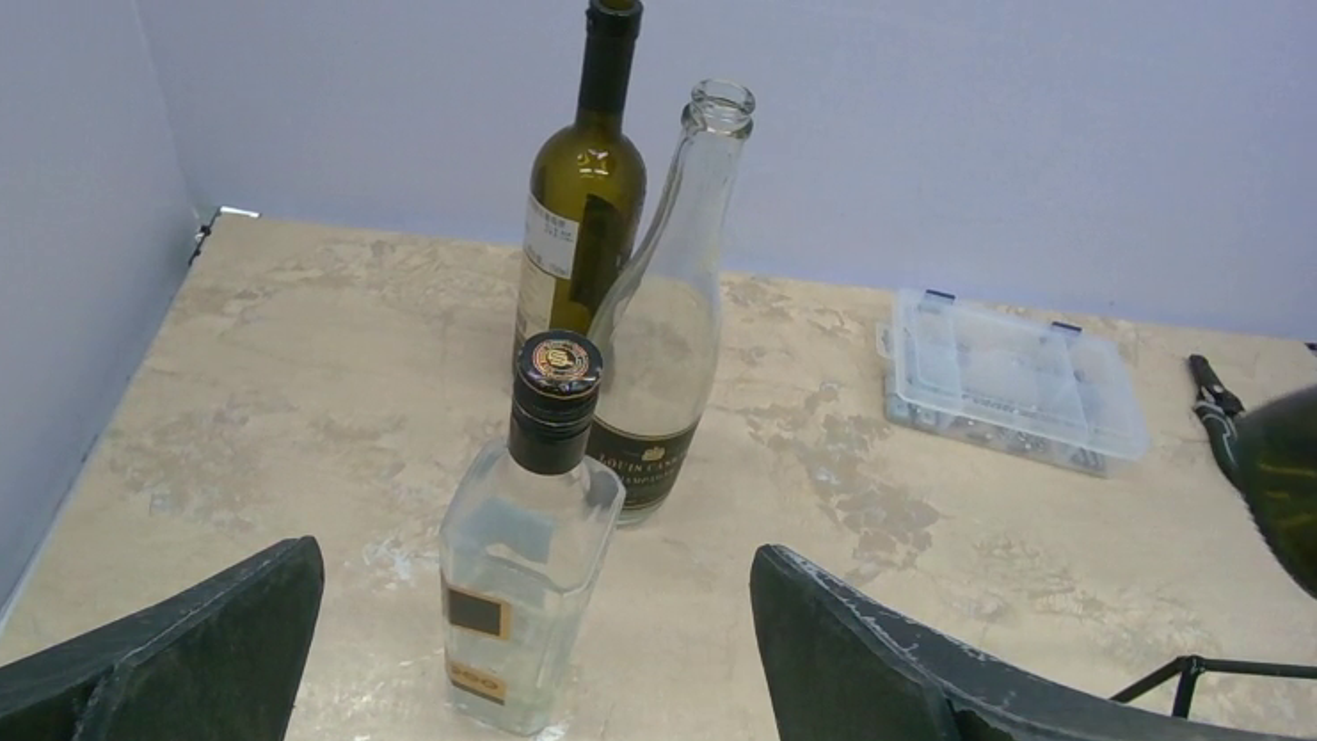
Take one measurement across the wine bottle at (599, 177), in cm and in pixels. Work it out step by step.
Real size ~ 7.0 cm
Edges: (532, 171), (644, 182)
Size in pixels = sqrt((644 - 532)**2 + (182 - 171)**2) = 113 px
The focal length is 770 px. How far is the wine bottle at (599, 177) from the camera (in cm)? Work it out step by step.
Depth = focal length * real size / size in pixels = 770 * 7.0 / 113 = 47.7 cm
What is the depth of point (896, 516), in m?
0.58
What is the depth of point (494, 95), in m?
0.64
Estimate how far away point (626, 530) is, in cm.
54.5
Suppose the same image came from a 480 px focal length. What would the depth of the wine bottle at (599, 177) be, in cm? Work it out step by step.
Depth = focal length * real size / size in pixels = 480 * 7.0 / 113 = 29.7 cm
